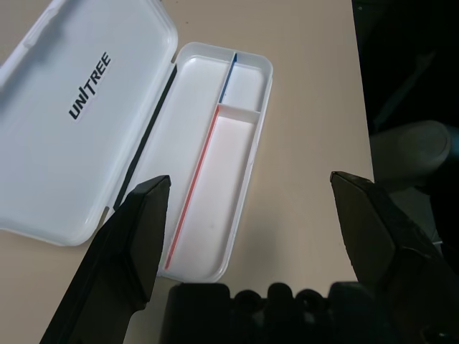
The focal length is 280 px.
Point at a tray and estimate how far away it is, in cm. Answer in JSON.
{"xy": [215, 186], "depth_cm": 21.2}
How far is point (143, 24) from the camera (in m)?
0.221
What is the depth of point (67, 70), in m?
0.168
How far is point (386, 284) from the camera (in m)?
0.080
